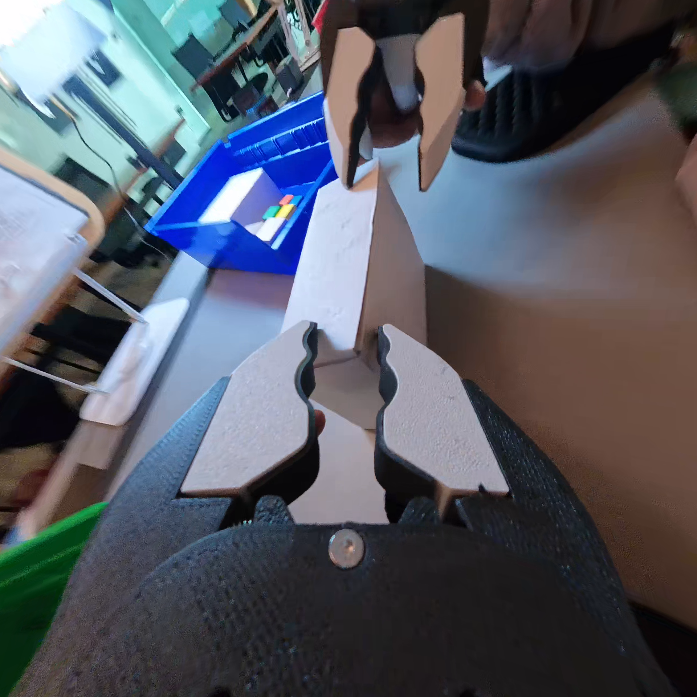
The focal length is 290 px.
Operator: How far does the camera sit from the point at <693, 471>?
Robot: 133 millimetres
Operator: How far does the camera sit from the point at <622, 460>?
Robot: 147 millimetres
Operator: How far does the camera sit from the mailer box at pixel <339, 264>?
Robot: 164 millimetres
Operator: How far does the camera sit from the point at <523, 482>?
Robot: 65 millimetres
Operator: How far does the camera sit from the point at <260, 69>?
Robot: 3514 millimetres
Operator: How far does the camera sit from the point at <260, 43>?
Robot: 2489 millimetres
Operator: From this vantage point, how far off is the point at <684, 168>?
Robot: 188 millimetres
